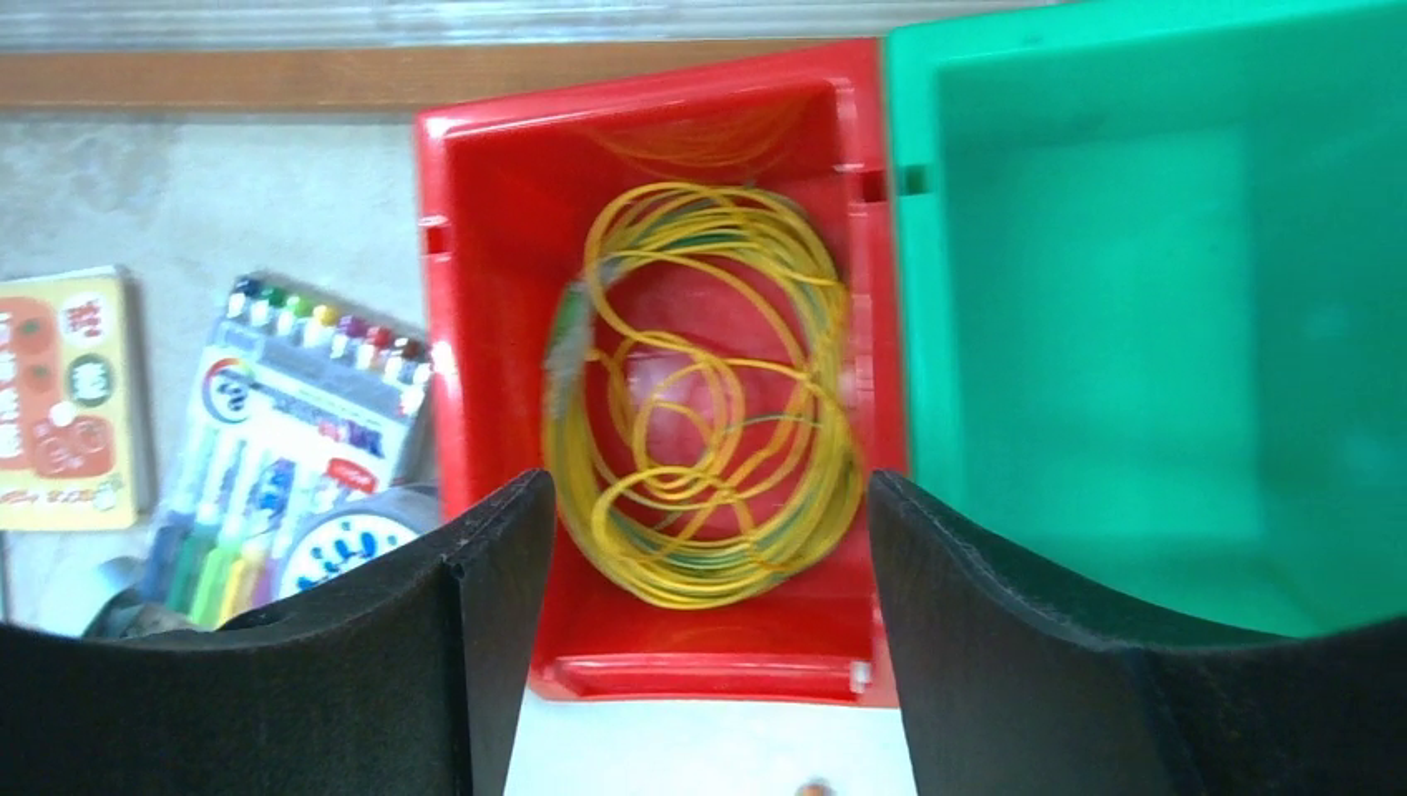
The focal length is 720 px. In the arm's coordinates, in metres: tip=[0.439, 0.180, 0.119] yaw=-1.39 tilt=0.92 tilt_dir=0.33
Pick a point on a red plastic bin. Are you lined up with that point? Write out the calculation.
Red plastic bin: at (769, 123)
Spot straight below the gripper: (768, 455)
Gap right in the image ≈ 0.008 m
Gap up in the image ≈ 0.092 m
Image right, in the arm's axes = (cos(yaw), sin(yaw)) = (cos(-1.39), sin(-1.39)) = (0.180, -0.984)
Image up, in the arm's axes = (-sin(yaw), cos(yaw)) = (0.984, 0.180)
Move = gap right · image right + gap up · image up = 0.008 · (0.180, -0.984) + 0.092 · (0.984, 0.180) = (0.092, 0.009) m
New position = tip + move = (0.439, 0.180) + (0.092, 0.009) = (0.531, 0.189) m
Distance to move = √(0.092² + 0.009²) = 0.092 m
Lined up (within 0.02 m)? 0.092 ≥ 0.02, so no
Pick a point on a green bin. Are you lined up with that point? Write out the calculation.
Green bin: at (1150, 150)
Spot straight below the gripper: (768, 455)
Gap right in the image ≈ 0.120 m
Gap up in the image ≈ 0.096 m
Image right, in the arm's axes = (cos(yaw), sin(yaw)) = (cos(-1.39), sin(-1.39)) = (0.180, -0.984)
Image up, in the arm's axes = (-sin(yaw), cos(yaw)) = (0.984, 0.180)
Move = gap right · image right + gap up · image up = 0.120 · (0.180, -0.984) + 0.096 · (0.984, 0.180) = (0.116, -0.101) m
New position = tip + move = (0.439, 0.180) + (0.116, -0.101) = (0.555, 0.079) m
Distance to move = √(0.116² + (-0.101)²) = 0.154 m
Lined up (within 0.02 m)? 0.154 ≥ 0.02, so no
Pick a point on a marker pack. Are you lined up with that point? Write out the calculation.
Marker pack: at (306, 415)
Spot straight below the gripper: (768, 455)
Gap right in the image ≈ -0.175 m
Gap up in the image ≈ 0.015 m
Image right, in the arm's axes = (cos(yaw), sin(yaw)) = (cos(-1.39), sin(-1.39)) = (0.180, -0.984)
Image up, in the arm's axes = (-sin(yaw), cos(yaw)) = (0.984, 0.180)
Move = gap right · image right + gap up · image up = -0.175 · (0.180, -0.984) + 0.015 · (0.984, 0.180) = (-0.017, 0.175) m
New position = tip + move = (0.439, 0.180) + (-0.017, 0.175) = (0.422, 0.355) m
Distance to move = √((-0.017)² + 0.175²) = 0.176 m
Lined up (within 0.02 m)? 0.176 ≥ 0.02, so no
